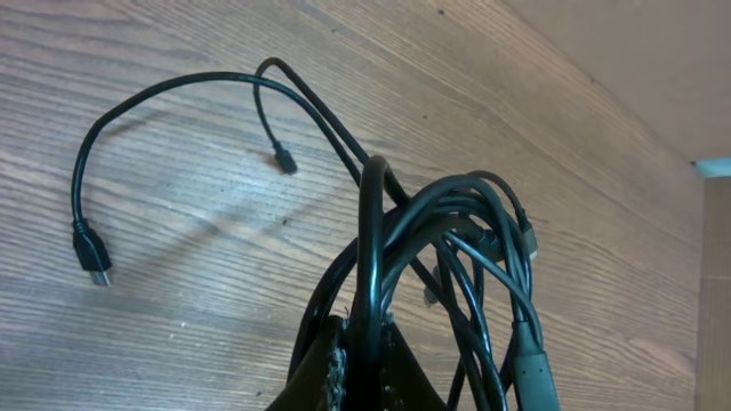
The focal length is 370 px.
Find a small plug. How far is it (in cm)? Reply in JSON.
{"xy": [93, 255], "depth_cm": 24.8}
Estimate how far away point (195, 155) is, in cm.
28.6
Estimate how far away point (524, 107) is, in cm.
49.2
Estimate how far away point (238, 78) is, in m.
0.30
